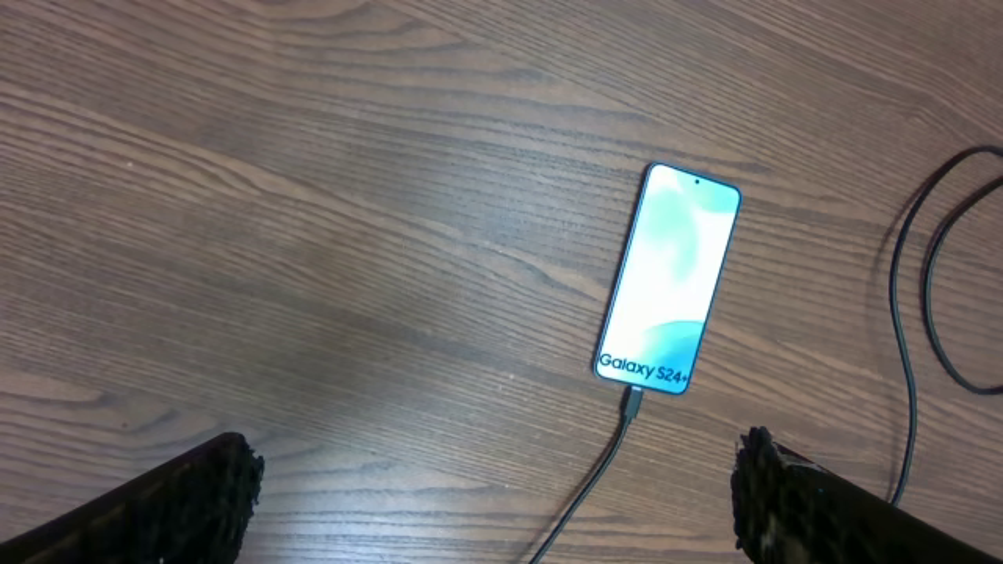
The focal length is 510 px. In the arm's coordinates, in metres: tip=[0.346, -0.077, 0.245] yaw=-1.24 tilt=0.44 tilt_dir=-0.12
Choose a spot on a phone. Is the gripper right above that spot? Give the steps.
Phone: at (687, 204)
Spot straight below the gripper: (425, 307)
Offset right in the picture ≈ 0.182 m
Offset up in the picture ≈ 0.073 m
Picture right, in the arm's axes = (cos(yaw), sin(yaw)) = (cos(-1.24), sin(-1.24)) = (0.325, -0.946)
Picture up, in the arm's axes = (-sin(yaw), cos(yaw)) = (0.946, 0.325)
Move = offset right · picture right + offset up · picture up = 0.182 · (0.325, -0.946) + 0.073 · (0.946, 0.325) = (0.128, -0.148) m
New position = tip + move = (0.346, -0.077) + (0.128, -0.148) = (0.474, -0.225) m
Distance to move = √(0.128² + (-0.148)²) = 0.196 m
Lined up (within 0.02 m)? 0.196 ≥ 0.02, so no
